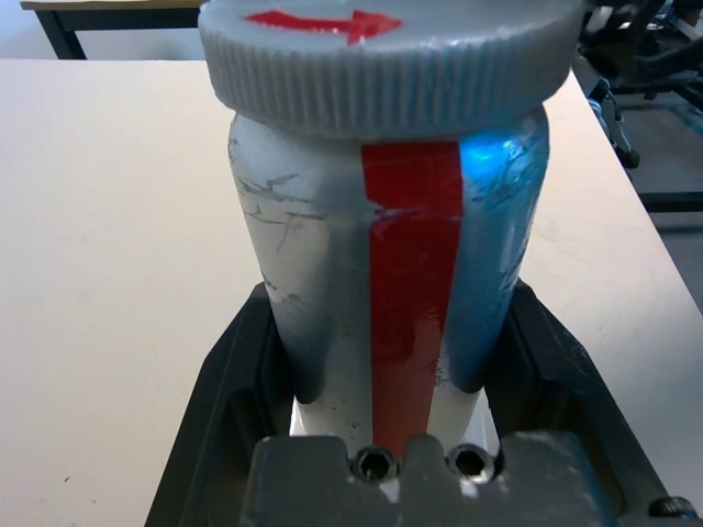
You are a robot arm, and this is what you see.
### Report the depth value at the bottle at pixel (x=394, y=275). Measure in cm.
~7.2 centimetres

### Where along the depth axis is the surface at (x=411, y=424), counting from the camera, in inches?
~4.1 inches

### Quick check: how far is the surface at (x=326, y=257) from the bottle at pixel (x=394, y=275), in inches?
~0.5 inches

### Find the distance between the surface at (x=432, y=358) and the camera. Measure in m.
~0.089 metres

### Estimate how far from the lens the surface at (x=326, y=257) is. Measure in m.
~0.072 metres

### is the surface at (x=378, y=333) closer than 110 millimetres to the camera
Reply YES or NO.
YES

